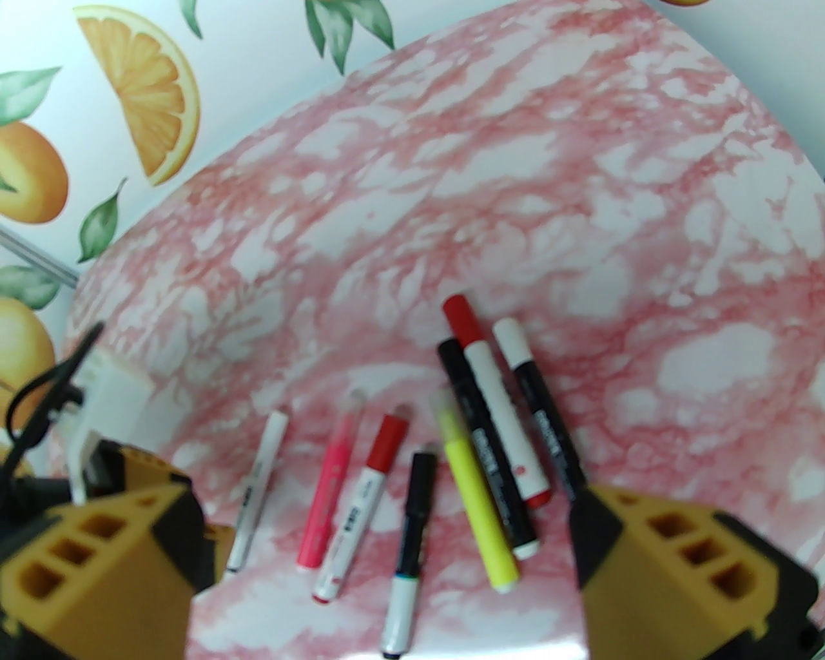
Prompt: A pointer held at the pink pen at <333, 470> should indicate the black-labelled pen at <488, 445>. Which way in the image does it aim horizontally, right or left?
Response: right

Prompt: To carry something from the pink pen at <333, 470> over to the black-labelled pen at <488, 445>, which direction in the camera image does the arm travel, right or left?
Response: right

